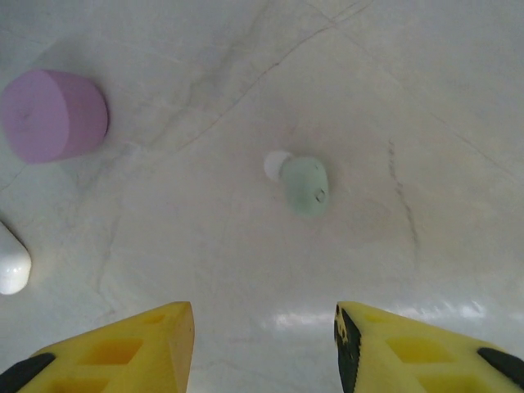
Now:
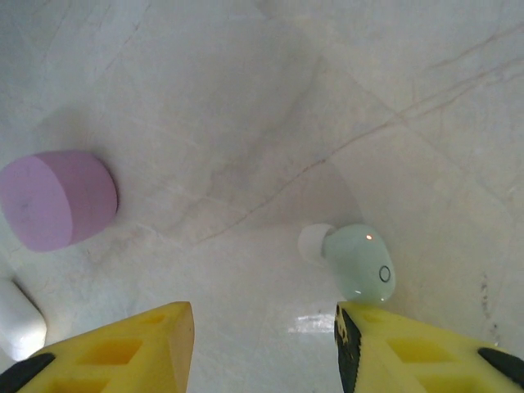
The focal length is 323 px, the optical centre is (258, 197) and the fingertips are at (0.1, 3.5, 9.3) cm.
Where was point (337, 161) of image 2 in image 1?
[287, 63]
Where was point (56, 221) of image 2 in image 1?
[54, 127]
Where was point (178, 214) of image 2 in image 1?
[160, 126]
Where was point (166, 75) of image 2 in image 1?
[156, 2]
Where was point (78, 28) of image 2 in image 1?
out of view
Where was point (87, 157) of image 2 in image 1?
[84, 80]
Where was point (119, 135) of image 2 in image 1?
[113, 60]
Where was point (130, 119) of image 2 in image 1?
[123, 44]
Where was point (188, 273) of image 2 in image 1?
[168, 182]
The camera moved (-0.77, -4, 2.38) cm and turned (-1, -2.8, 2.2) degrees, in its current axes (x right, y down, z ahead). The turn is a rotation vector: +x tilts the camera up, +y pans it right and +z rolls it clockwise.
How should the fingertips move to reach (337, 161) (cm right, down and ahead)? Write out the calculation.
Same point in image 1: (287, 63)
Lens distortion: small
With the camera's turn undone = (287, 63) rotated by (1, 2.8, -2.2) degrees = (298, 54)
Parallax in y = 54 - 161 = -107 px
Pixels from centre = 54 - 197 = -143 px
Depth = (focal length * move down - pixels from centre * move ahead) / parallax = (323 * (-4) - (-143) * 2.38) / (-107) = (-1292 - (-340.34)) / (-107) = -951.66 / (-107) = 8.9 cm
Right of the camera = (x - centre x) * depth / focal length = (337 - 258) * 8.9 / 323 = 2.2 cm
Down from the camera = (y - centre y) * depth / focal length = (161 - 197) * 8.9 / 323 = -1.0 cm
Offset = (right, down, depth) - fingertips = (2.2, -1.0, 8.9) - (0.1, 3.5, 9.3) = (2.1, -4.5, -0.4) cm
If I closed now, would that point be between the fingertips? no
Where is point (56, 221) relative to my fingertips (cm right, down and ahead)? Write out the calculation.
Same point in image 1: (54, 127)
Lens distortion: small
With the camera's turn undone = (54, 127) rotated by (1, 2.8, -2.2) degrees = (72, 131)
Parallax in y = 131 - 221 = -90 px
Pixels from centre = 131 - 197 = -66 px
Depth = (focal length * move down - pixels from centre * move ahead) / parallax = (323 * (-4) - (-66) * 2.38) / (-90) = (-1292 - (-157.08)) / (-90) = -1134.92 / (-90) = 12.6 cm
Right of the camera = (x - centre x) * depth / focal length = (56 - 258) * 12.6 / 323 = -7.9 cm
Down from the camera = (y - centre y) * depth / focal length = (221 - 197) * 12.6 / 323 = 0.9 cm
Offset = (right, down, depth) - fingertips = (-7.9, 0.9, 12.6) - (0.1, 3.5, 9.3) = (-8.0, -2.6, 3.3) cm
If I closed now, would that point be between the fingertips? no
